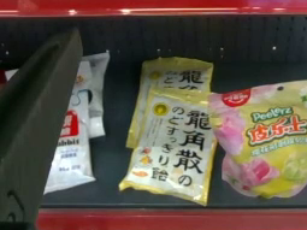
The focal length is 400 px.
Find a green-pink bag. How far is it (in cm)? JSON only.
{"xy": [281, 134], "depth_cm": 52.2}
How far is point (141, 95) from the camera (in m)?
0.71
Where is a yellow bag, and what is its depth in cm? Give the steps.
Position in the image: (172, 138)
Edges: (141, 137), (213, 150)
Apparent span = sqrt((213 - 141)^2 + (150 - 137)^2) = 73 px
Real span: about 11.6 cm
Depth = focal length * real span / apparent span = 400 * 11.6 / 73 = 63.6 cm
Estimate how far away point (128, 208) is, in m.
0.59
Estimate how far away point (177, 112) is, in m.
0.67
